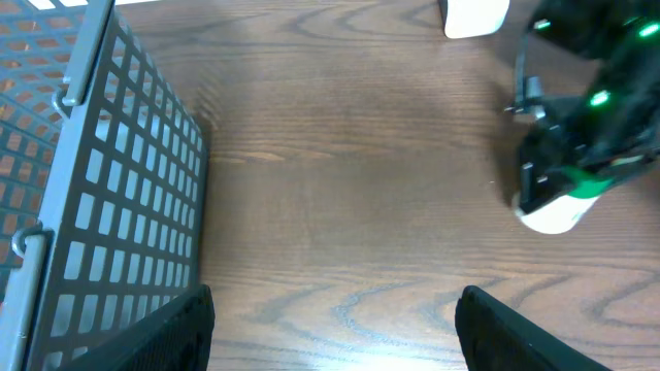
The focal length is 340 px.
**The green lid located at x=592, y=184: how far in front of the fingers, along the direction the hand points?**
0.213m

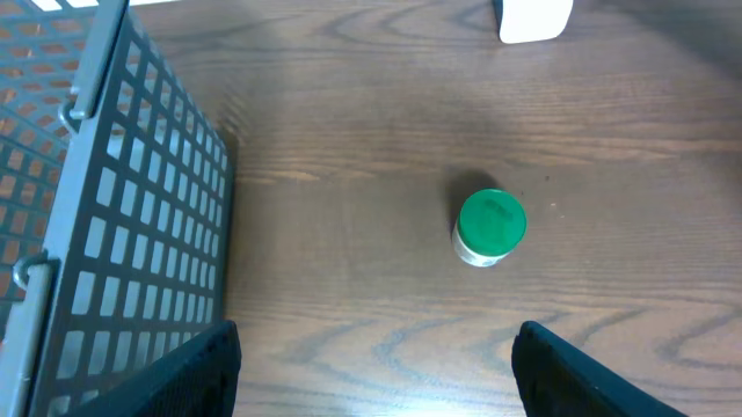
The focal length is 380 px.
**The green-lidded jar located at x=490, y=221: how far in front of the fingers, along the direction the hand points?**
0.259m

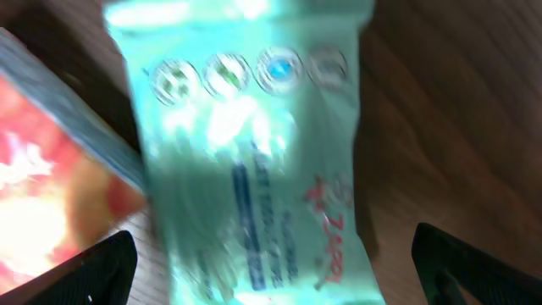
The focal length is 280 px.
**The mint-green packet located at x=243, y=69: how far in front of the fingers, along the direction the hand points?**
0.013m

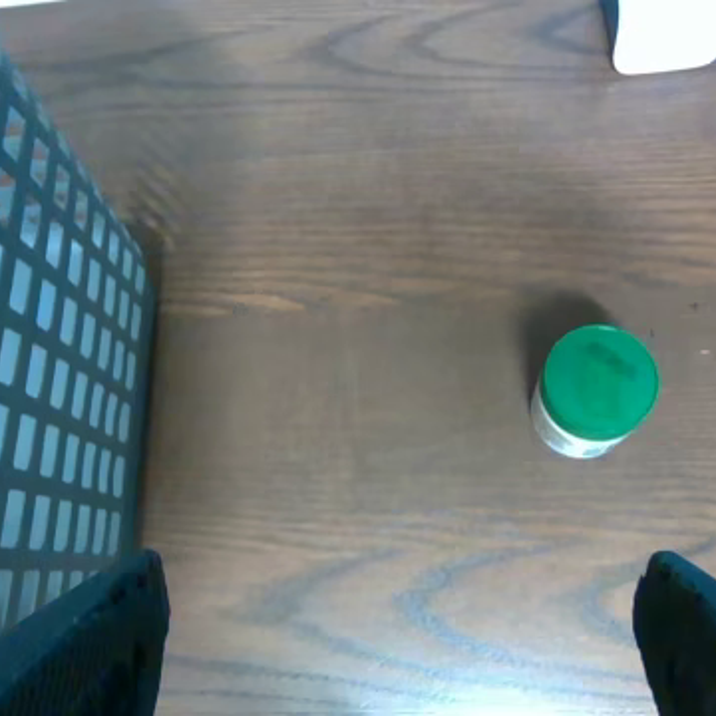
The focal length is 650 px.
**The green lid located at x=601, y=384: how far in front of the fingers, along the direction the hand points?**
0.257m

